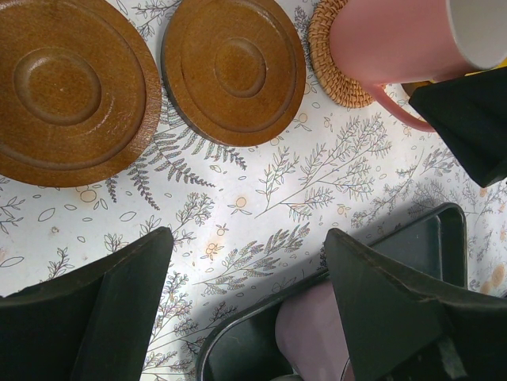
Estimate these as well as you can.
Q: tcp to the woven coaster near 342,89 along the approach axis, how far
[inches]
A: 6.3
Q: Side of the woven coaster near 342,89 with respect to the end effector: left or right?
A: right
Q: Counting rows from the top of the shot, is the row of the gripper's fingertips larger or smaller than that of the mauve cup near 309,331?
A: smaller
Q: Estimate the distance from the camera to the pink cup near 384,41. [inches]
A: 7.9
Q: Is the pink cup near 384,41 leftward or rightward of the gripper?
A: right
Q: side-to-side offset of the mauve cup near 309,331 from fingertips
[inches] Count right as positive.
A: +1.7
